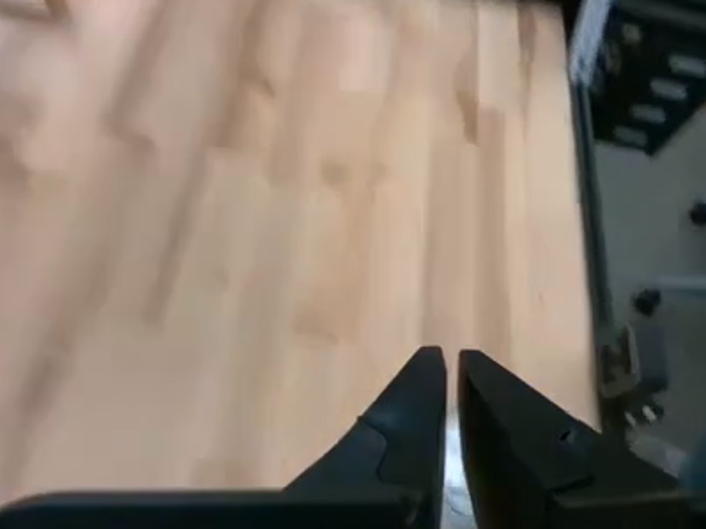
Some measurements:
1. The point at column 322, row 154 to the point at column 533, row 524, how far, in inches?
About 18 in
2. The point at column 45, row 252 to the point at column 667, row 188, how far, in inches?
About 69 in
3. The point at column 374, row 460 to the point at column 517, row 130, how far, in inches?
About 20 in
